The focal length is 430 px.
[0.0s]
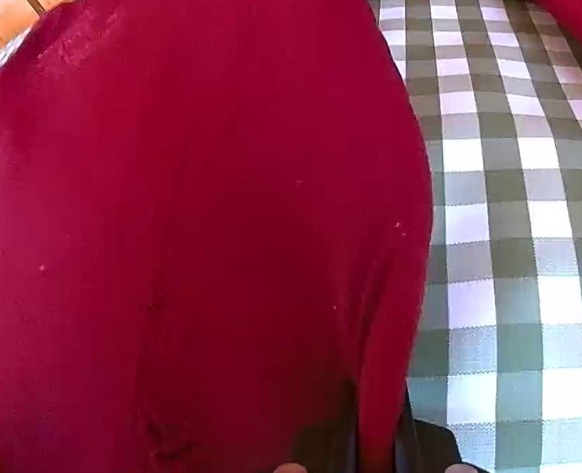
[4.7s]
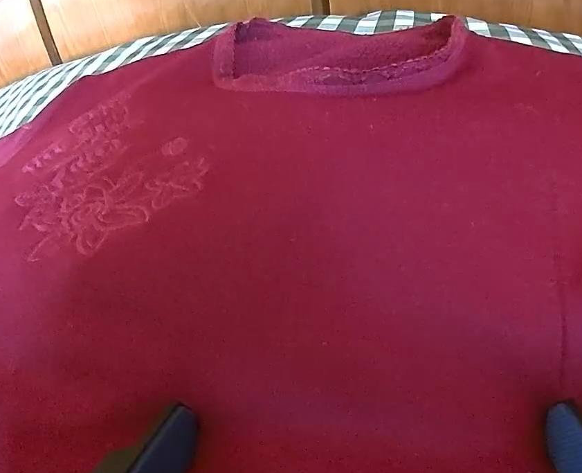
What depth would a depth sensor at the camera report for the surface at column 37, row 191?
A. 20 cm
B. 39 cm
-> A
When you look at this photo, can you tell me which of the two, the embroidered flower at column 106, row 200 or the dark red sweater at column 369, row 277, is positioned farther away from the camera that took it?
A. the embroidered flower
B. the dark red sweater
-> A
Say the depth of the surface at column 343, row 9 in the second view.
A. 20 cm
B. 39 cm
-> B
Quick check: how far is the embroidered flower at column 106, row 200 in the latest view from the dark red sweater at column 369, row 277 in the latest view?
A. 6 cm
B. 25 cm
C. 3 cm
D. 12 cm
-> D
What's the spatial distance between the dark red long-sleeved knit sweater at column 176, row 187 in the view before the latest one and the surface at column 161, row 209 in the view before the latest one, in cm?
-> 1 cm.
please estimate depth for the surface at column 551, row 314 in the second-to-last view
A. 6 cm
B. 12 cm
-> B
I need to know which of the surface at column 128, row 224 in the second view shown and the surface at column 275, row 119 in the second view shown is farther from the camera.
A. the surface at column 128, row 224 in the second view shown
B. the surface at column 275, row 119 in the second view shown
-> B
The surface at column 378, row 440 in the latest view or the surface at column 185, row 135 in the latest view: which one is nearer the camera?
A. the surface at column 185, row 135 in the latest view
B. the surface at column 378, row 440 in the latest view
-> B
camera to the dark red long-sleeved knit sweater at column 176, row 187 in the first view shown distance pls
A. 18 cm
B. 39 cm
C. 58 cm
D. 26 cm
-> A
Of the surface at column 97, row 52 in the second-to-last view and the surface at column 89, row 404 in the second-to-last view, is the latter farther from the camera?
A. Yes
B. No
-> B
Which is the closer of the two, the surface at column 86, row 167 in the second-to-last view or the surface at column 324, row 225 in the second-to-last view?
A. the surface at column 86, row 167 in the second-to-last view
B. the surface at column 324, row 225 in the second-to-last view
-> B
